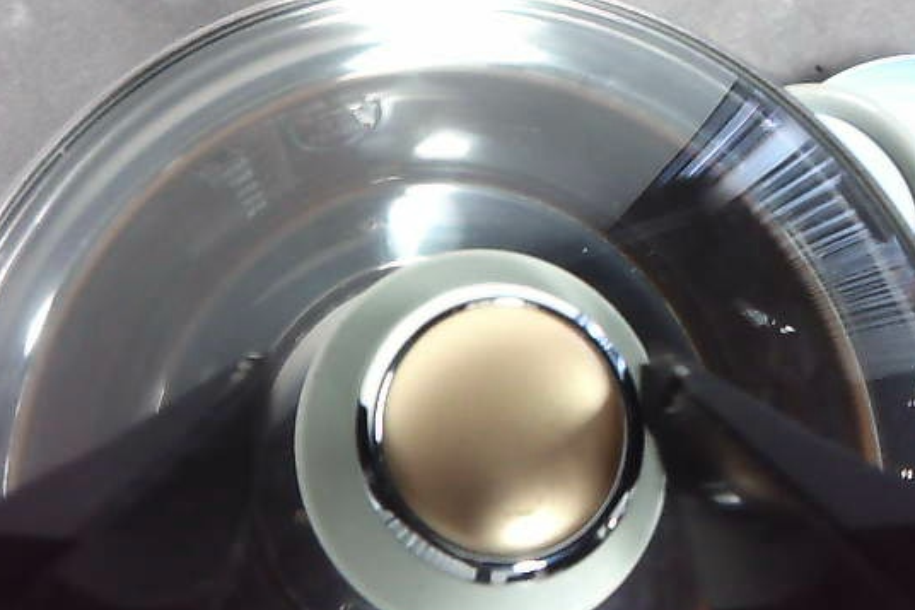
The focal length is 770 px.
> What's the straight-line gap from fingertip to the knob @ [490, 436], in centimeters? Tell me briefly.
I estimate 1.7 centimetres.
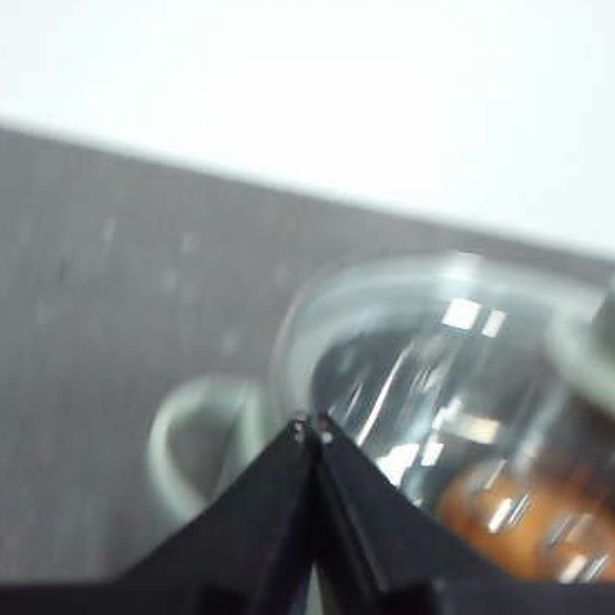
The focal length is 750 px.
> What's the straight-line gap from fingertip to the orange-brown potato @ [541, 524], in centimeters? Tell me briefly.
I estimate 18.9 centimetres.
